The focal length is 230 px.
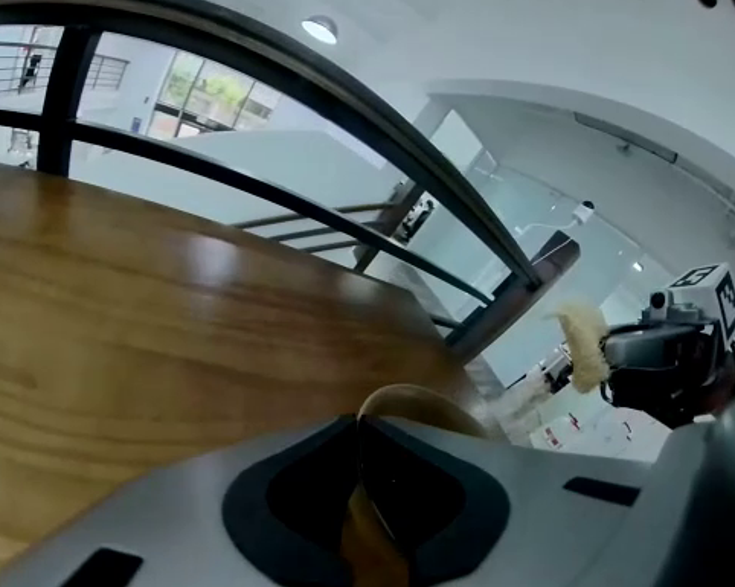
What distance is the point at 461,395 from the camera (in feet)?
1.100

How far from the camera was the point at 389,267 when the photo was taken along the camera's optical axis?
3516 mm

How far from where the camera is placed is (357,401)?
0.216m

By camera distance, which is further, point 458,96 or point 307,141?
point 458,96

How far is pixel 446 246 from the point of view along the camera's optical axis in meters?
3.845

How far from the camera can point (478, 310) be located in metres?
1.019

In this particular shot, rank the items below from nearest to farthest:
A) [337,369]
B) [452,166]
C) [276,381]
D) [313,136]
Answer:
[276,381] → [337,369] → [452,166] → [313,136]

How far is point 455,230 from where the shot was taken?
3.760m

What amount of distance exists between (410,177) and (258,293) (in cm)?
39.8

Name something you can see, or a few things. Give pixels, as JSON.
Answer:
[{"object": "bowl", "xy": [407, 401]}]

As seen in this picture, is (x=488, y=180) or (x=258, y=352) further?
(x=488, y=180)

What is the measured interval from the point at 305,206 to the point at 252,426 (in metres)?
0.401

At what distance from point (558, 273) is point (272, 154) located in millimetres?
2025

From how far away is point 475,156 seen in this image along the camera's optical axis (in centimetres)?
329.9

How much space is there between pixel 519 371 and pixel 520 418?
57.8cm

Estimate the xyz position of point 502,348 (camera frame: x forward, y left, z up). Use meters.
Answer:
(2.784, -1.795, -0.717)

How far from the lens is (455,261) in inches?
144.58

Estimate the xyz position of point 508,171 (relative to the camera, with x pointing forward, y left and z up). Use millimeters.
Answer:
(3230, -2316, 2001)
